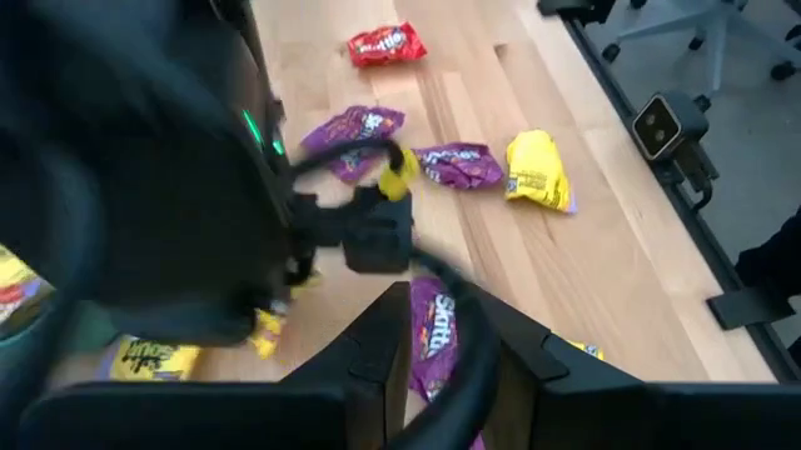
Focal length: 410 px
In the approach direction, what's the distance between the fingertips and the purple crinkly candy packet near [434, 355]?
0.139 metres.
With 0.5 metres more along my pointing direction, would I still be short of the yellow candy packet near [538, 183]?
No.
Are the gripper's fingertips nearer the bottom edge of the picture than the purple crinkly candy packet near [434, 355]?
No.
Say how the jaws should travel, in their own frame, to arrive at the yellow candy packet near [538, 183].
0.101 metres right; 0.023 metres down; 0.233 metres forward.
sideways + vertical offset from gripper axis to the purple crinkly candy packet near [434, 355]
0.011 metres right; 0.124 metres down.
